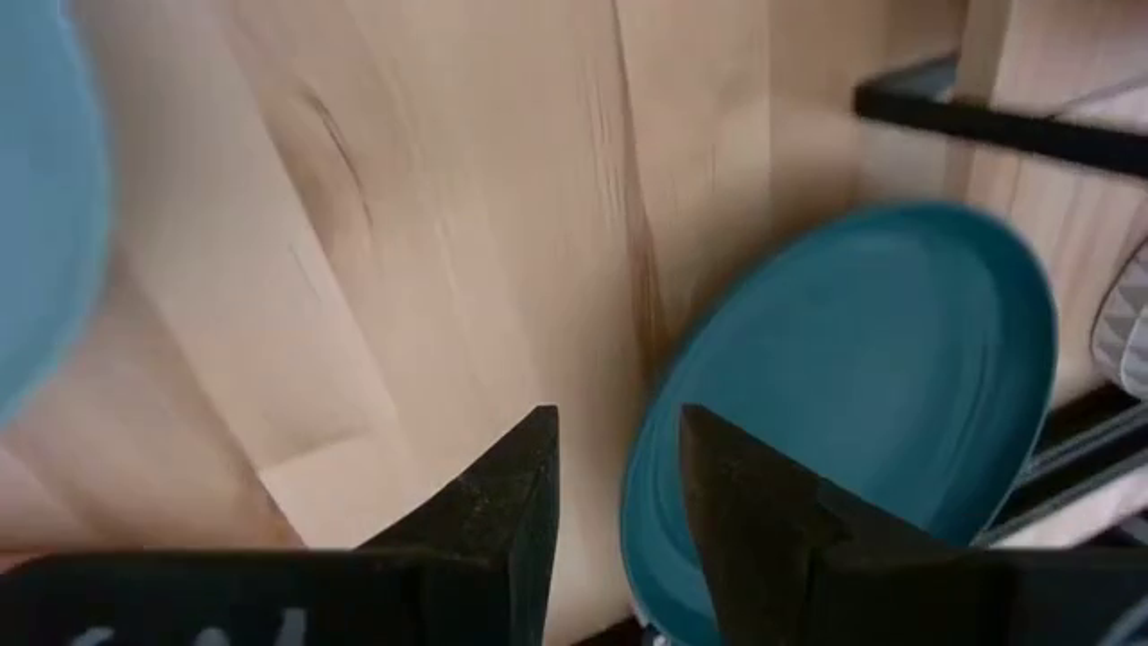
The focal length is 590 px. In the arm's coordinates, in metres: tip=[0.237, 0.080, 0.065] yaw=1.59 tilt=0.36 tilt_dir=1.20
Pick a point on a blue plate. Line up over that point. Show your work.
Blue plate: at (870, 356)
Going straight down, the gripper lands at: (521, 274)
Offset right in the picture ≈ 0.143 m
Offset up in the picture ≈ -0.054 m
Picture right, in the arm's axes = (cos(yaw), sin(yaw)) = (cos(1.59), sin(1.59)) = (-0.019, 1.000)
Picture up, in the arm's axes = (-sin(yaw), cos(yaw)) = (-1.000, -0.019)
Move = offset right × picture right + offset up × picture up = 0.143 × (-0.019, 1.000) + (-0.054) × (-1.000, -0.019) = (0.051, 0.144) m
Goal = tip + move = (0.237, 0.080) + (0.051, 0.144) = (0.288, 0.224) m
Distance to move = √(0.051² + 0.144²) = 0.153 m
Already lined up (within 0.02 m)? 0.153 ≥ 0.02, so no
